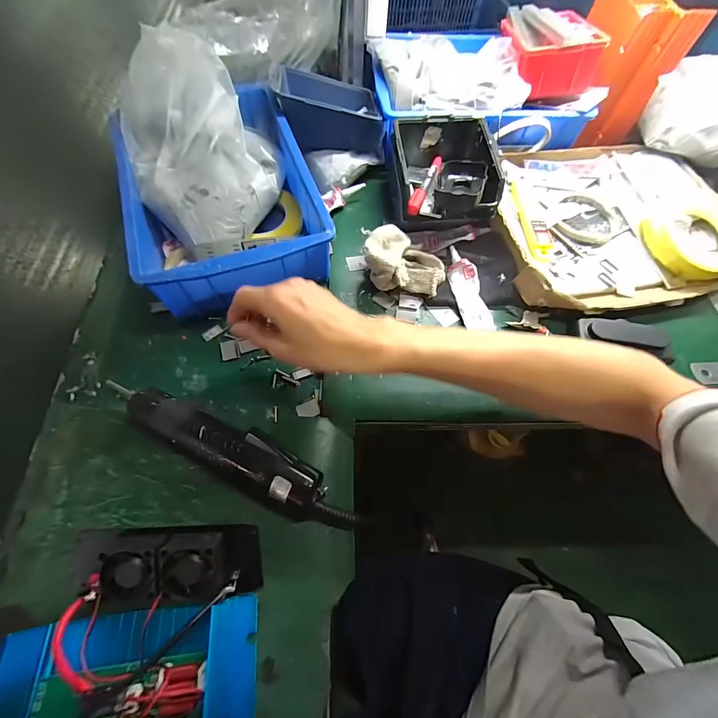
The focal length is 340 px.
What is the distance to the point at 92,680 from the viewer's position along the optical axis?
229 millimetres

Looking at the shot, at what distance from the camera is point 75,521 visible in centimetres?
29.8

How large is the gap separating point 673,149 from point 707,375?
321 millimetres

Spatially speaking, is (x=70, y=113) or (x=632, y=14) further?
(x=70, y=113)

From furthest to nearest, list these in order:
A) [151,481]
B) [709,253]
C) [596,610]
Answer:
1. [709,253]
2. [596,610]
3. [151,481]

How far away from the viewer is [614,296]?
1.324 ft

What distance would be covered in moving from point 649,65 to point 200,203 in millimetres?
587

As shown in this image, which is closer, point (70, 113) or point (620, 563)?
point (620, 563)

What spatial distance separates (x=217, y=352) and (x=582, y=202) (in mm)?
513

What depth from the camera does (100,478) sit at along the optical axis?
0.31 metres

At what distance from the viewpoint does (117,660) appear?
0.25 metres

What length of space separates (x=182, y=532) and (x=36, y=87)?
4.845 ft

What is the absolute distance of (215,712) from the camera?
0.21m

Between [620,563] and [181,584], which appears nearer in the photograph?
[181,584]

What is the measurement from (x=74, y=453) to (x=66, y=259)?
0.26 meters

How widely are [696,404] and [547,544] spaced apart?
1.01 m

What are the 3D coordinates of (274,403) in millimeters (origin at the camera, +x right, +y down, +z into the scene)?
(-89, 47, 353)

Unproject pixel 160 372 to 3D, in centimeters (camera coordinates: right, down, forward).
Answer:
(-21.4, 1.4, 36.2)

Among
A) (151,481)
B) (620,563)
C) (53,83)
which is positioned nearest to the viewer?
(151,481)

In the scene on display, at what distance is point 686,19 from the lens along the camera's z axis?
0.39m

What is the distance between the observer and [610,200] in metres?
0.47

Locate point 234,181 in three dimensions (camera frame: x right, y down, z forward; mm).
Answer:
(-142, -202, 383)

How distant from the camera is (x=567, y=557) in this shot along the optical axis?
0.97m
